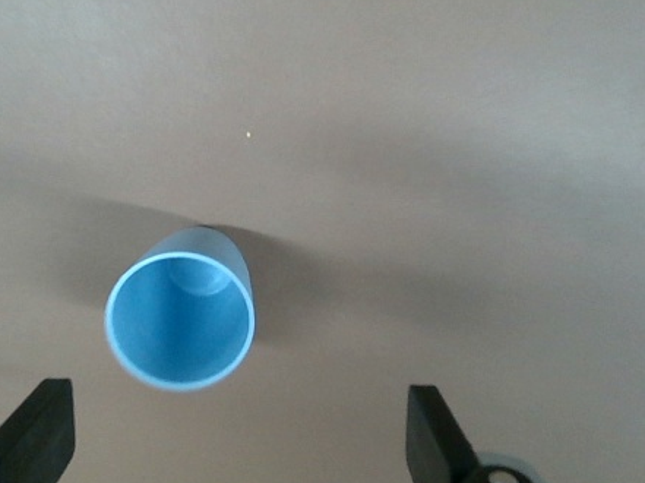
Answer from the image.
Aligning the TCP with the small light-blue tapered cup at pixel (179, 311) requires a shift to the left.
In this image, the depth of the small light-blue tapered cup at pixel (179, 311) is roughly 38.7 centimeters.
